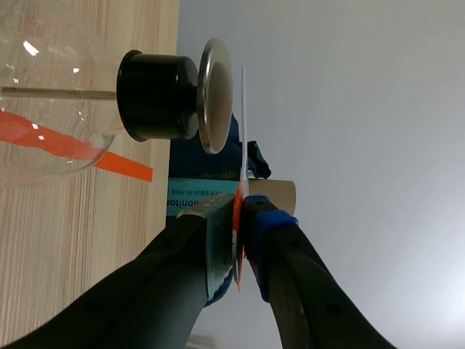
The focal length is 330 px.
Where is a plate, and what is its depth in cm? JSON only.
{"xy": [214, 95], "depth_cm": 13.3}
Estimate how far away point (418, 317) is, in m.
1.645
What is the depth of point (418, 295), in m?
1.515
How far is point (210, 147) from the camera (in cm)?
13.8
